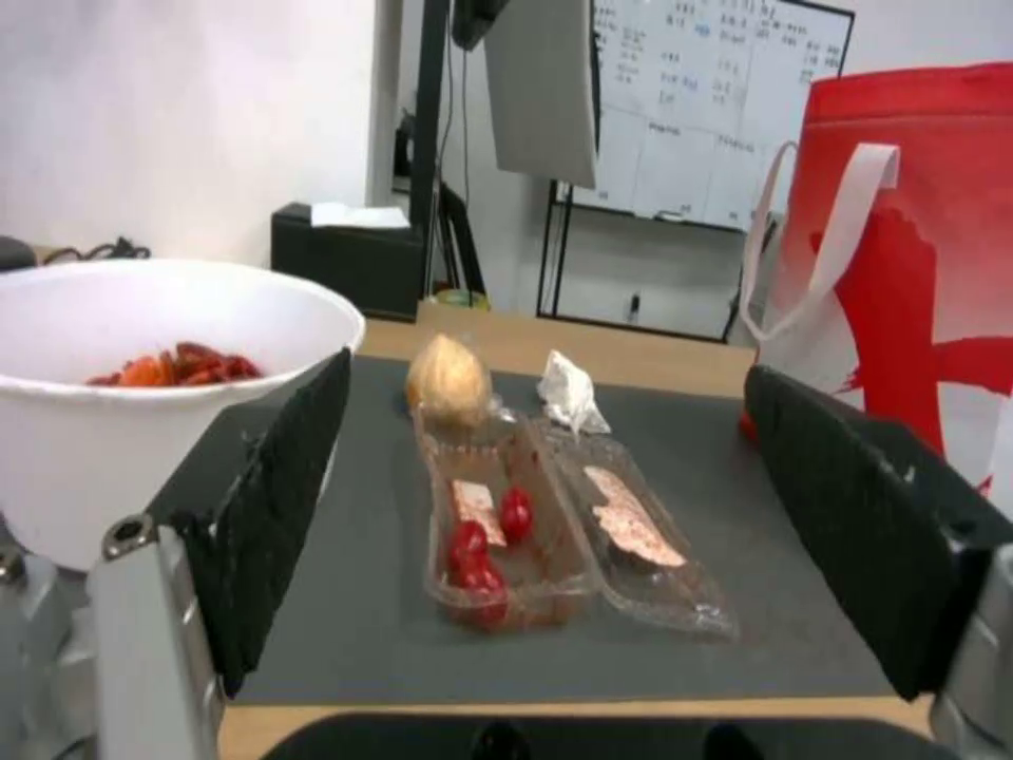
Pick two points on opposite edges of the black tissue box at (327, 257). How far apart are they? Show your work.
Actual size ~ 19.8 cm
Opposite edges: (272, 245), (421, 279)
Apparent size = sqrt((421 - 272)**2 + (279 - 245)**2) = 153 px
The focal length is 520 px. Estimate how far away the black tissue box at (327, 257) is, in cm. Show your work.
Depth = focal length * actual size / apparent size = 520 * 19.8 / 153 = 67.3 cm
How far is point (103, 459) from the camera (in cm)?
24.0
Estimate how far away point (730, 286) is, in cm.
370.4
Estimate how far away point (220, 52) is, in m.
0.741
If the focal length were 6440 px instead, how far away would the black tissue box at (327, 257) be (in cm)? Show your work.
Depth = focal length * actual size / apparent size = 6440 * 19.8 / 153 = 833.4 cm
